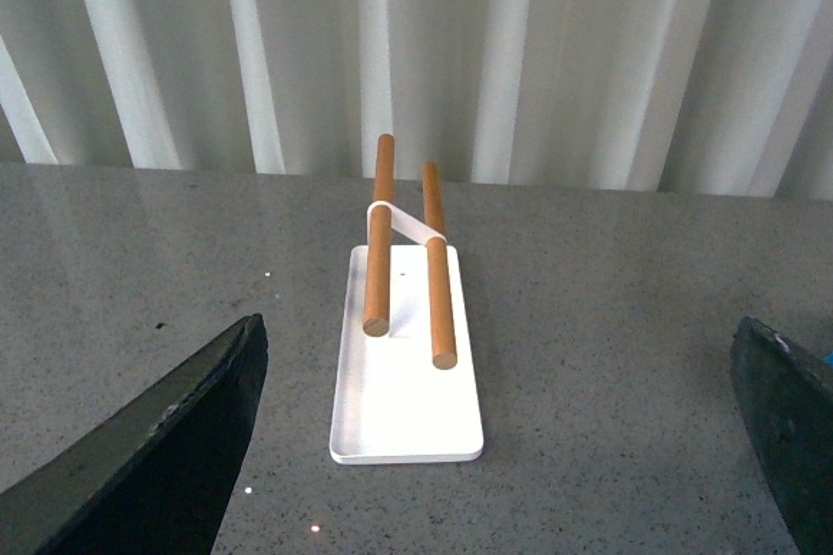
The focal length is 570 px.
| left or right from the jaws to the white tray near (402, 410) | left |
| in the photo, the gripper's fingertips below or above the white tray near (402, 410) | above |
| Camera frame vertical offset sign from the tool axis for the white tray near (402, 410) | down |
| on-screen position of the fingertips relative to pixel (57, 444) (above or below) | above |
